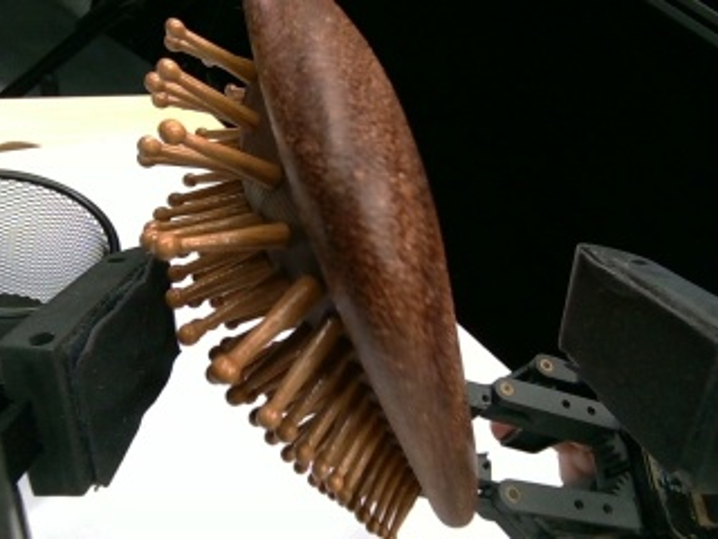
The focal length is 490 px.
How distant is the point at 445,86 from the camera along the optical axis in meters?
1.045

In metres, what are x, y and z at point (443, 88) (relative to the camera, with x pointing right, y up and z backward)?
(0.179, 0.386, -1.048)

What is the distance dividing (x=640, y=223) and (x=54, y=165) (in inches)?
37.84

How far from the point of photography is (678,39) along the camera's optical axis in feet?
2.723

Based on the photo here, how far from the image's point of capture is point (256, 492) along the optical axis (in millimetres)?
288

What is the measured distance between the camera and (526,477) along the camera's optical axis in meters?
0.419

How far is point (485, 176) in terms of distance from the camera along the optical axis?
1.055 metres

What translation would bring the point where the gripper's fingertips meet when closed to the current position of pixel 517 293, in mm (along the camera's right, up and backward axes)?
(349, -51, -998)

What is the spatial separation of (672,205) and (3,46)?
1.222 meters

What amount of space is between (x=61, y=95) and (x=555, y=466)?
0.857 meters

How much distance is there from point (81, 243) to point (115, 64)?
0.847m

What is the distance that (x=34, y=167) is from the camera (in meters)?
0.368

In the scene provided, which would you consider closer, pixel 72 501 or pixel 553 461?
pixel 72 501

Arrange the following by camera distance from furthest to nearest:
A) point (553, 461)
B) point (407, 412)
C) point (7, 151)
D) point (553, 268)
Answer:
point (553, 268) → point (553, 461) → point (7, 151) → point (407, 412)

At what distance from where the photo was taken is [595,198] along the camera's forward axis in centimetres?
96.5

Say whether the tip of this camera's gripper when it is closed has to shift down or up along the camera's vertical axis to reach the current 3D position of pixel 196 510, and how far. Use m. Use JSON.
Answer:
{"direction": "down", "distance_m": 0.131}

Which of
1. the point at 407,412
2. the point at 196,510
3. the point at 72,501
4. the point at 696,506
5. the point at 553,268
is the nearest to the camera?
the point at 407,412

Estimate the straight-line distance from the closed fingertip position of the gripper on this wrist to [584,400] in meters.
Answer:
0.123

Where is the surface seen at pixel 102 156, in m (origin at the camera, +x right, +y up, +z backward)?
(-0.226, 0.100, -0.417)

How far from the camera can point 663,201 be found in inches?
35.90

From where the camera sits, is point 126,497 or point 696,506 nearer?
point 696,506

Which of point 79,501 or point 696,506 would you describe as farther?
point 79,501

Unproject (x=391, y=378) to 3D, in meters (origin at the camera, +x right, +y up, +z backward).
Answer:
(0.004, -0.015, -0.066)

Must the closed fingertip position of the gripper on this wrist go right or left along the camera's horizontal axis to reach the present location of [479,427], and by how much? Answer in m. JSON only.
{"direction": "right", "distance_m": 0.100}

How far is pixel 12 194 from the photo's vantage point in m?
0.233

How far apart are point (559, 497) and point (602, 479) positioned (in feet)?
0.109

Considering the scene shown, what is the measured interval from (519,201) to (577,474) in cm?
88.8
